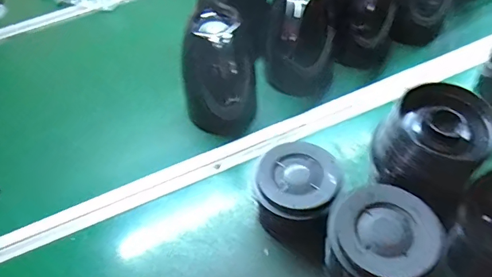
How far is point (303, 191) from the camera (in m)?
0.584
